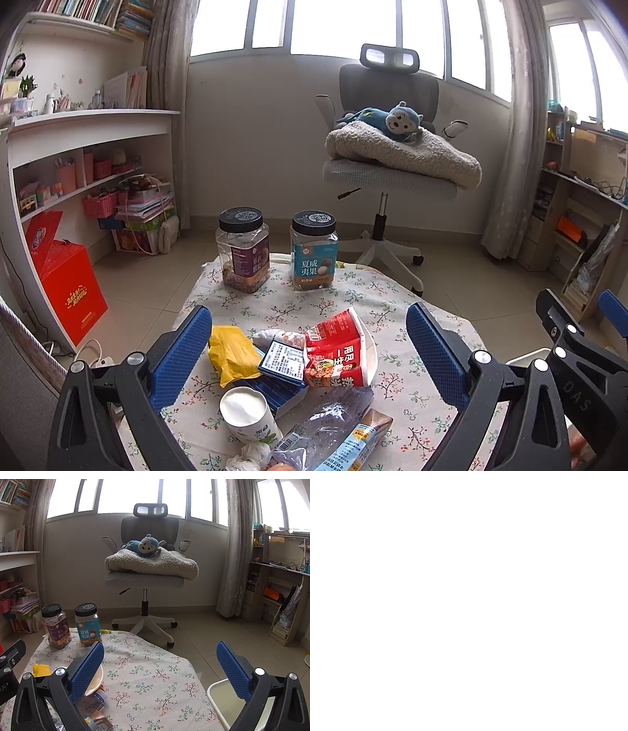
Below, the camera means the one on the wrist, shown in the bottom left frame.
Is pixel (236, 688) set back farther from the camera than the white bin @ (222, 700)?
no
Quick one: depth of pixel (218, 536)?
~138.4 centimetres
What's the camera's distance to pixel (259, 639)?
~101.5 centimetres
